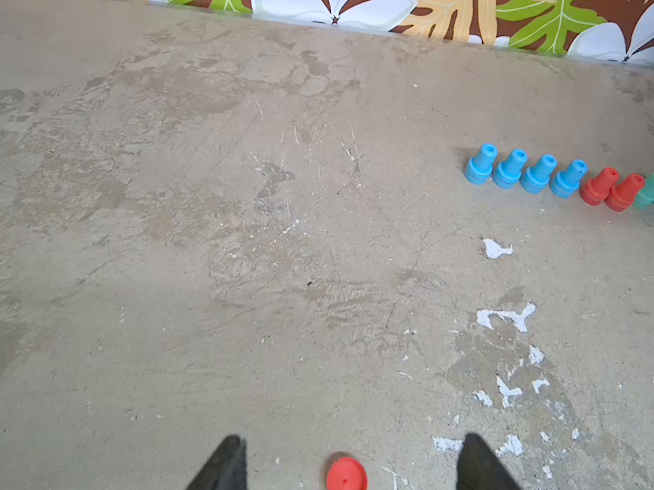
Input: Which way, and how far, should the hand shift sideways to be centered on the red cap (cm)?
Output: left by 0.6
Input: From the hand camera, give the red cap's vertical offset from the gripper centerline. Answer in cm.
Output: down by 17.2
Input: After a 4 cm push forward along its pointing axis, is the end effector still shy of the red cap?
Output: yes
